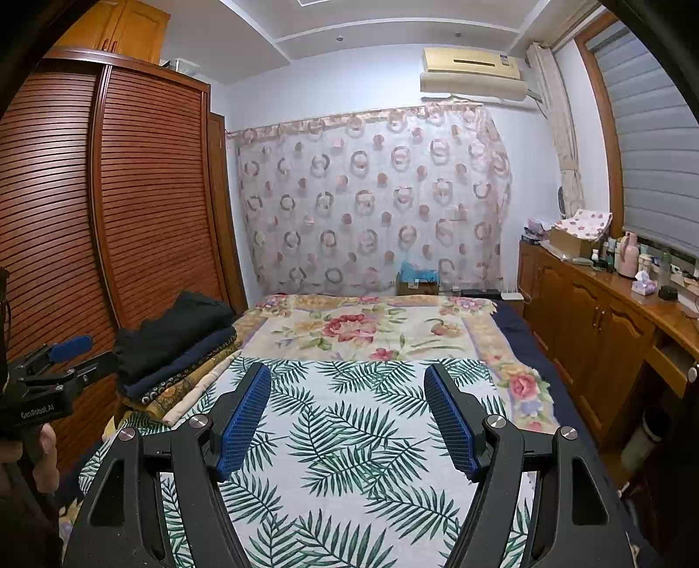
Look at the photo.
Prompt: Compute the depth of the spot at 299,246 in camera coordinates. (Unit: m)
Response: About 2.162 meters from the camera.

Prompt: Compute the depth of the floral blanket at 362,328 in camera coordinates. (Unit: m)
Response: About 1.224 meters from the camera.

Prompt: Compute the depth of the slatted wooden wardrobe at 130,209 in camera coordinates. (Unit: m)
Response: About 0.728 meters from the camera.

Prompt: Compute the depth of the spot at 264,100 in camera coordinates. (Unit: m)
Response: About 1.762 meters from the camera.

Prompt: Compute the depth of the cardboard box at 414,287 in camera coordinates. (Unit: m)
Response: About 1.860 meters from the camera.

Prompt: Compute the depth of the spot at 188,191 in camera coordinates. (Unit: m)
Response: About 1.043 meters from the camera.

